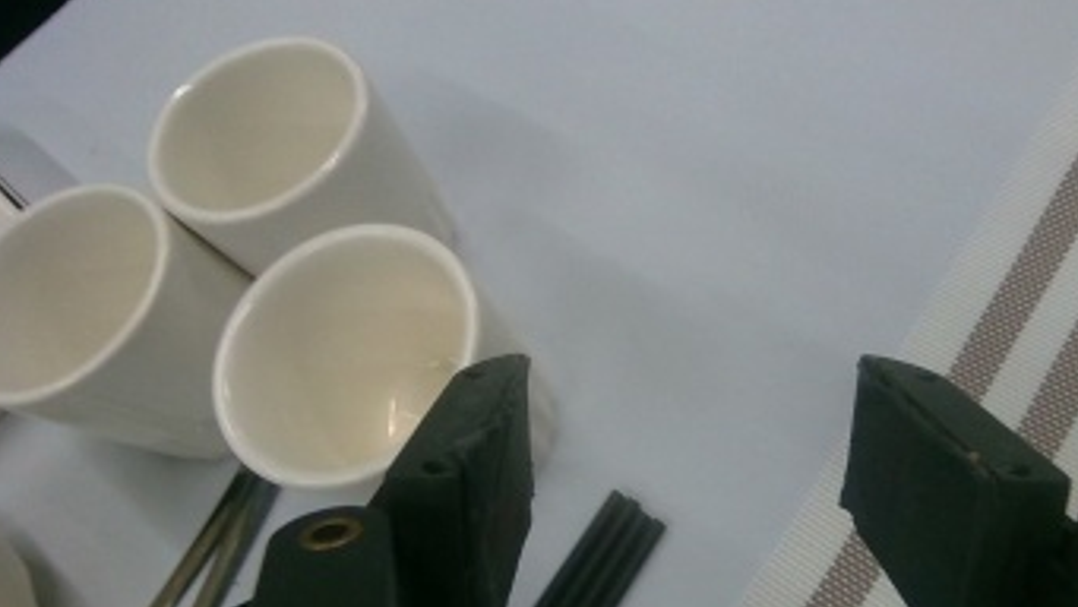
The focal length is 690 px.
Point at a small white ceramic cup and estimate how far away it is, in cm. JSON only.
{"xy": [282, 159], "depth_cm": 21.0}
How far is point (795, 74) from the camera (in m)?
0.245
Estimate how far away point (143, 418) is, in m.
0.182
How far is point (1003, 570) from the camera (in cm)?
7.1
